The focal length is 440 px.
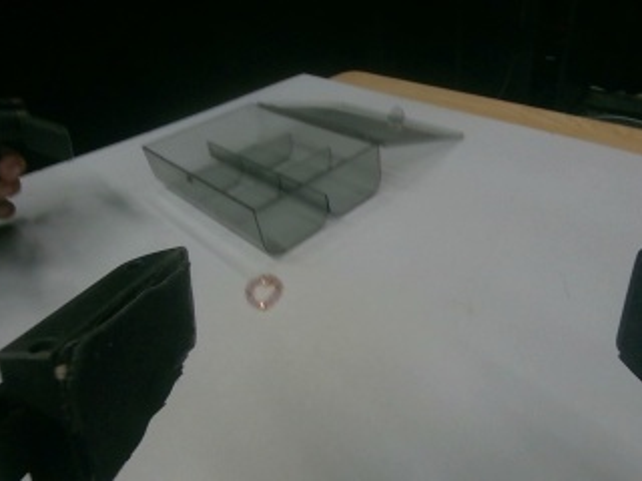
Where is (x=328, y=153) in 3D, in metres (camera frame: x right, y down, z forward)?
(0.007, -0.079, 0.397)

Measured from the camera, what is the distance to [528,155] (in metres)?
0.381

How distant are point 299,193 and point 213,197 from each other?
2.81 inches

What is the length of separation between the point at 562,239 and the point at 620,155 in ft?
0.457

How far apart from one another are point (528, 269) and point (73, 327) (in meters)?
0.266

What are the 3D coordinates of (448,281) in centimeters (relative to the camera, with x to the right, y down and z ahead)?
(8.2, 2.6, 27.3)

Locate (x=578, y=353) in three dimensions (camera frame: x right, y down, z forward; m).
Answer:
(0.135, 0.059, 0.216)

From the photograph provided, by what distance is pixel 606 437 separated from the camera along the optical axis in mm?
181

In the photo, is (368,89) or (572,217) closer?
(572,217)

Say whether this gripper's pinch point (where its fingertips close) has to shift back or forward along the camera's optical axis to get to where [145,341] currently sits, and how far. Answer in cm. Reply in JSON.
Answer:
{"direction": "back", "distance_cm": 3.7}

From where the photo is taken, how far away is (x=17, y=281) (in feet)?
1.135

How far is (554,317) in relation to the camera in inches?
9.29

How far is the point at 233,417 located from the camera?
8.79 inches

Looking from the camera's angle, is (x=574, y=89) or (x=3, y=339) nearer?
(x=3, y=339)

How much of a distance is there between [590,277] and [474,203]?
107mm

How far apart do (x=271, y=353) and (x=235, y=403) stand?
0.034 meters

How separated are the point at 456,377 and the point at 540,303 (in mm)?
74

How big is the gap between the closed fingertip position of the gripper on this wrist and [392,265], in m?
0.186

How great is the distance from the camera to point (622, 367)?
20.5 centimetres

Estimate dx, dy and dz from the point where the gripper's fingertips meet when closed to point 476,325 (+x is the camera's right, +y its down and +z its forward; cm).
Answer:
(7.0, 4.2, 13.1)

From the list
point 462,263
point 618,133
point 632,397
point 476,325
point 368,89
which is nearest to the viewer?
point 632,397

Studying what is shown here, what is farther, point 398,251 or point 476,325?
point 398,251

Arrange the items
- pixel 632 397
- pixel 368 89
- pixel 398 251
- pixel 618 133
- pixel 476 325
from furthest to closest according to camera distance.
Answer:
pixel 368 89, pixel 618 133, pixel 398 251, pixel 476 325, pixel 632 397

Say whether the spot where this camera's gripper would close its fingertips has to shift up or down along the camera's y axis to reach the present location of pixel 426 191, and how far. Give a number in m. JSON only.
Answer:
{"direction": "up", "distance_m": 0.048}

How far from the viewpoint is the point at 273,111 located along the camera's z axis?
444 mm

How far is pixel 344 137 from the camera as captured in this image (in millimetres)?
377

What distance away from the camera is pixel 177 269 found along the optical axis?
84mm
